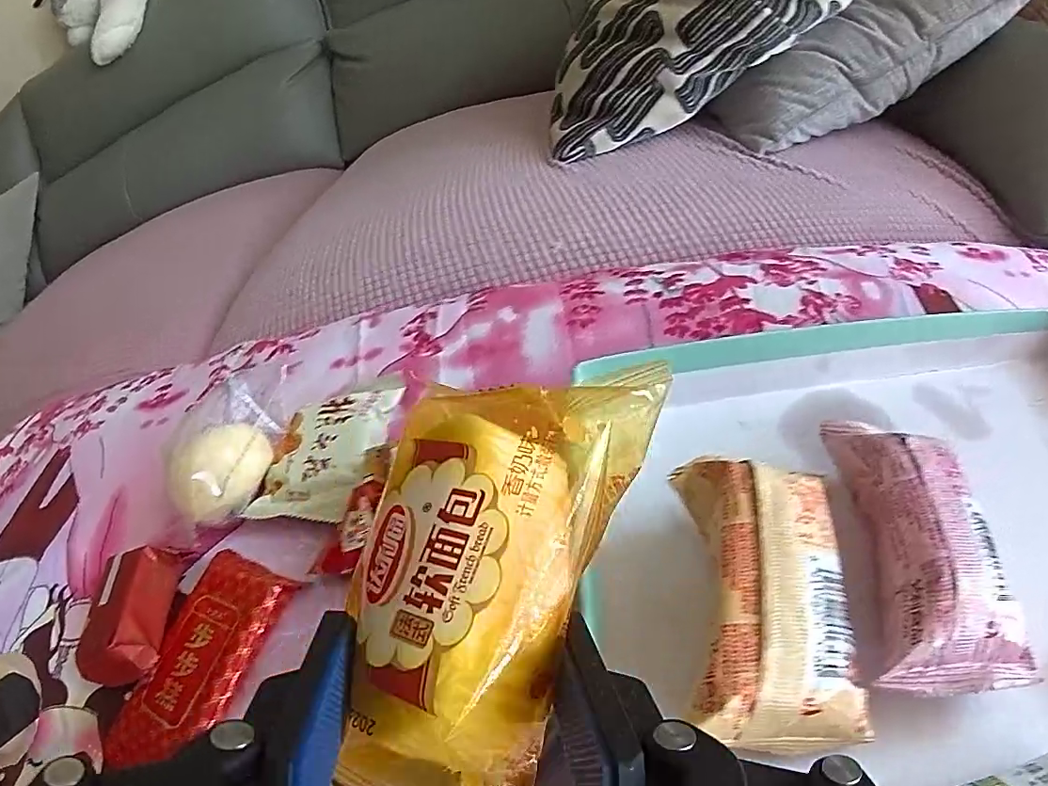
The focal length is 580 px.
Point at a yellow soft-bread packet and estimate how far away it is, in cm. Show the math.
Position in the image: (505, 483)
Opposite edges: (359, 563), (565, 623)
Size in pixels = √((565 - 359)² + (623 - 563)²) = 215 px
Physical size ≈ 4.2 cm
Depth = focal length · physical size / size in pixels = 580 · 4.2 / 215 = 11.3 cm
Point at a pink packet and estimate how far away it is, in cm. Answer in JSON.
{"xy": [923, 615], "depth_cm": 11.5}
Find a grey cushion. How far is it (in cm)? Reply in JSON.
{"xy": [798, 84], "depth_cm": 32.3}
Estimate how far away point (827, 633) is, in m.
0.123
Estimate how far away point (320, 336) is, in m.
0.375
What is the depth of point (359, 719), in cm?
10.3
